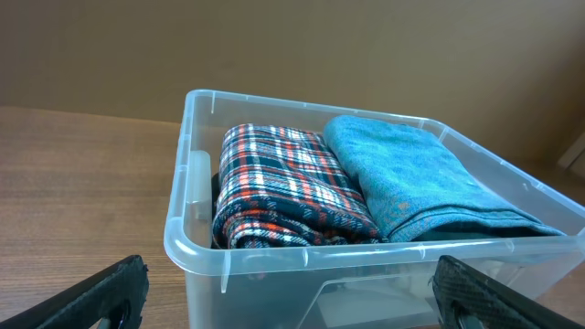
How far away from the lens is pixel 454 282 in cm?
8.4

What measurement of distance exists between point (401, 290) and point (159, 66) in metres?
0.513

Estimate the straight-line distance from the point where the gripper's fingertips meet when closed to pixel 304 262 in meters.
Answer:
0.065

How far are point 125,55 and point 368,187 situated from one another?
47.2 centimetres

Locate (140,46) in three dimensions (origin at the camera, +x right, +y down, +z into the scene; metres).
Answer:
(-0.260, -0.201, 0.497)

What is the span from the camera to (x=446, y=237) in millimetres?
225

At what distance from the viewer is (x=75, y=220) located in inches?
12.60

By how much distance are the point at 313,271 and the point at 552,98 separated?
0.897 m

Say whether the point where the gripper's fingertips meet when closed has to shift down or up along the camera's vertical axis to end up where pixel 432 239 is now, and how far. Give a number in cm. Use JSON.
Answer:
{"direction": "down", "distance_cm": 2.3}

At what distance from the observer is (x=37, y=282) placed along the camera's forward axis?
0.253 metres

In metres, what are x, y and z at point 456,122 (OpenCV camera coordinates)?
(0.402, -0.107, 0.730)

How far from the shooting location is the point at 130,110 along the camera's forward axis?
0.554 meters

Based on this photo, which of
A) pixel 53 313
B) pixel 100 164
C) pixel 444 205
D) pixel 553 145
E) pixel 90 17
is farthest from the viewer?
pixel 553 145

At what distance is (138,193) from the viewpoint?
1.252ft

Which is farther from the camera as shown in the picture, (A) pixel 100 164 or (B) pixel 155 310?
(A) pixel 100 164

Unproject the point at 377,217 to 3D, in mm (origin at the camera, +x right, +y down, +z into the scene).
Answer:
(70, 44, 248)

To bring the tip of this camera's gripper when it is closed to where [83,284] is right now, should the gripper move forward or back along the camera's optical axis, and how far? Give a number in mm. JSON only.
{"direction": "back", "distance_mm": 24}

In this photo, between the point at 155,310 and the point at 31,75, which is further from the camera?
the point at 31,75

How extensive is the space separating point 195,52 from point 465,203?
0.481m

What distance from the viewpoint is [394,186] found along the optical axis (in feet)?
0.822

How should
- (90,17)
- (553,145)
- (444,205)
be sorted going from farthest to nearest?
1. (553,145)
2. (90,17)
3. (444,205)

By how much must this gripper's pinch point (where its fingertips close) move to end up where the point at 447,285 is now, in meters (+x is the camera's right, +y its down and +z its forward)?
(0.047, 0.002, -0.007)

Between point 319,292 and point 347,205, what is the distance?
81 millimetres

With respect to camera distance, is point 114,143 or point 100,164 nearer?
point 100,164

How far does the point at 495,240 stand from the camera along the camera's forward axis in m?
0.209

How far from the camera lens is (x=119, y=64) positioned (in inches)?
19.93

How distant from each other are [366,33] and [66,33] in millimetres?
510
